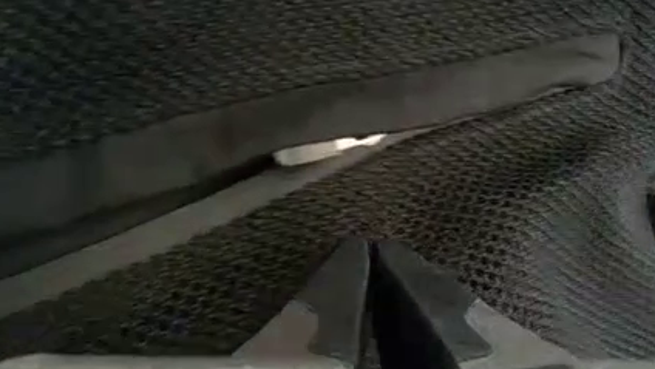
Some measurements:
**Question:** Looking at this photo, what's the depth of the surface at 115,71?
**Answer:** 0.103 m

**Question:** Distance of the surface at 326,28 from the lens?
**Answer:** 0.119 m

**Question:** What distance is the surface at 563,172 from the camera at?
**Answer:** 0.134 m

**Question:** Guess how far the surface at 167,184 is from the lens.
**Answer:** 0.110 m

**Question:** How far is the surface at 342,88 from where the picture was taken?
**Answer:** 0.120 m

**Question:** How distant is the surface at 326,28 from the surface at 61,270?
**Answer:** 0.081 m

